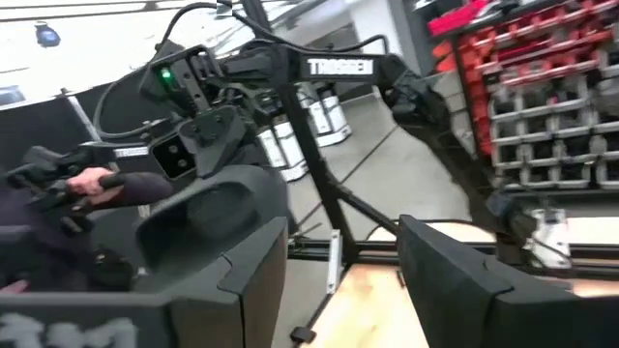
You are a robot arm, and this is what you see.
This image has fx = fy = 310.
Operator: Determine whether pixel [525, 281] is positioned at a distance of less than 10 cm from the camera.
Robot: yes
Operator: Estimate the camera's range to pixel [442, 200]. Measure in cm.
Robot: around 243.0 cm
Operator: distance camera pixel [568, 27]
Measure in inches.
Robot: around 63.0 in
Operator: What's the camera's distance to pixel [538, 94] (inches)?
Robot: around 70.0 in
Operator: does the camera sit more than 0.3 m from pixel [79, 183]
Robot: yes
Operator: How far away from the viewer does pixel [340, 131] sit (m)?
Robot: around 5.114 m
